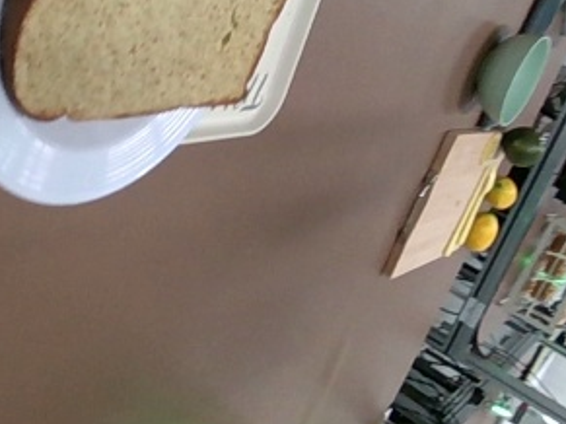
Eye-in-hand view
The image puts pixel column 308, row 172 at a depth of 757 millimetres.
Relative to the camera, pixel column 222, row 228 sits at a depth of 663 millimetres.
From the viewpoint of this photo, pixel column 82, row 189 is 424 millimetres away.
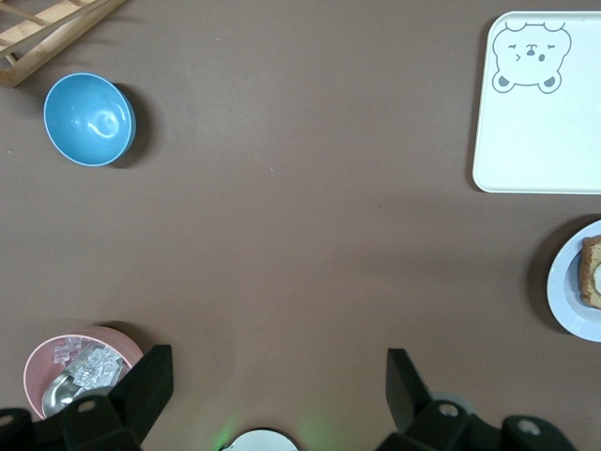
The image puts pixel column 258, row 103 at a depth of 577 millimetres.
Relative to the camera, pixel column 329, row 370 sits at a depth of 671 millimetres.
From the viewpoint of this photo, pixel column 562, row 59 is 547 millimetres away.
